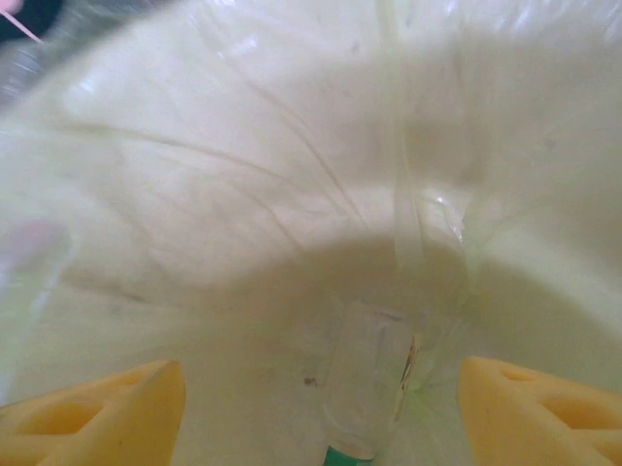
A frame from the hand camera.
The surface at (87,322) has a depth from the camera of 172 millimeters.
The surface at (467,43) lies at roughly 119 millimeters from the camera.
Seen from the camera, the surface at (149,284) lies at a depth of 194 millimeters.
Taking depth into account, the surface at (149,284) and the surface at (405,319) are 228 millimeters apart.
